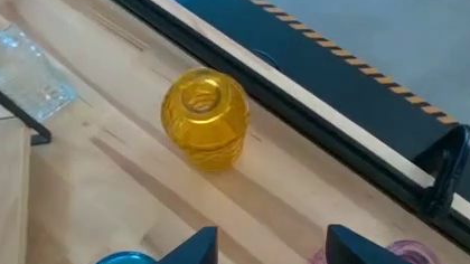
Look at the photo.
Forward distance along the tool axis, fingertips to the yellow vase at <204, 110> (cm)? A rough figure will do. Reply in plain English. About 18 cm.
The yellow vase at <204, 110> — left of the gripper or not? Write 1 for yes and 0 for no. 1
